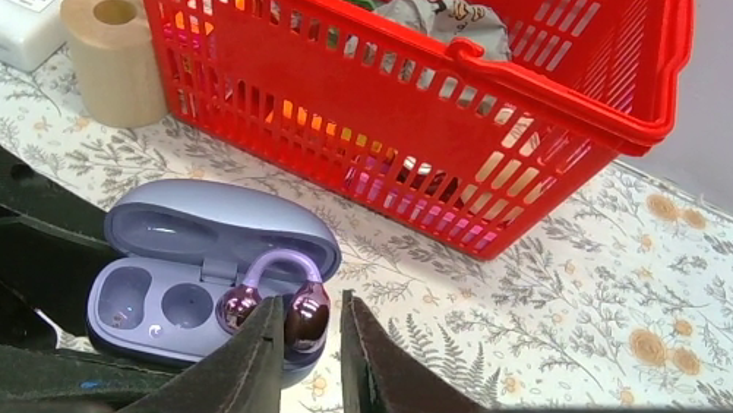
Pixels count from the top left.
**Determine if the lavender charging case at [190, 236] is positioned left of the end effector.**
Yes.

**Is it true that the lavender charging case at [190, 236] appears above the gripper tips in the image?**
Yes.

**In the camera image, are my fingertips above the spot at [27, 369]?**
Yes.

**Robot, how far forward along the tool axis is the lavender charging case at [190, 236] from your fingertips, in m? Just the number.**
0.017

